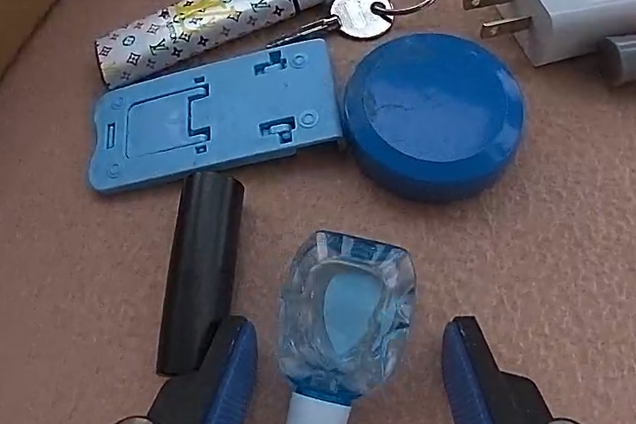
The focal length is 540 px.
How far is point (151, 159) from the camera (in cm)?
14.8
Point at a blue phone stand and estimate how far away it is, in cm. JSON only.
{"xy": [209, 121], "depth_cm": 15.0}
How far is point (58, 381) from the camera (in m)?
0.13
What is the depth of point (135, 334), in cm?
13.1
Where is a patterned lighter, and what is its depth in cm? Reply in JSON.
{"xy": [204, 22], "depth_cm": 16.2}
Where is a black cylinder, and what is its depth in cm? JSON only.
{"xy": [201, 271], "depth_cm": 12.3}
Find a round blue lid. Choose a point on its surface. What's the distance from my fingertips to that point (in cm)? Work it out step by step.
Where the fingertips would meet: at (351, 340), depth ≈ 12.9 cm
Round blue lid: at (434, 114), depth ≈ 13.9 cm
Ahead = object depth - fingertip depth = 13.9 - 12.9 = 1.0 cm
Right of the fingertips ≈ 2.2 cm
Down from the fingertips ≈ -5.7 cm
Total distance = √(ahead² + right² + down²) = √(1.0² + 2.2² + (-5.7)²) = 6.2 cm
